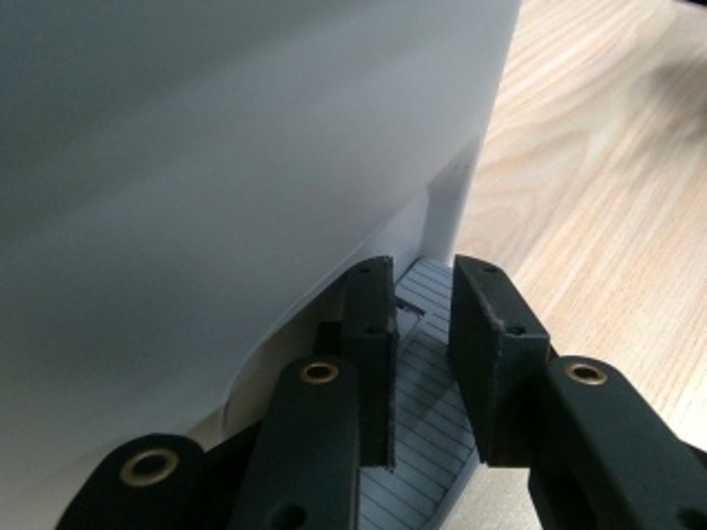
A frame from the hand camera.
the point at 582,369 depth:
6.4 cm
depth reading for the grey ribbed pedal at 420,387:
9.8 cm
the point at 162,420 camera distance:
7.3 cm
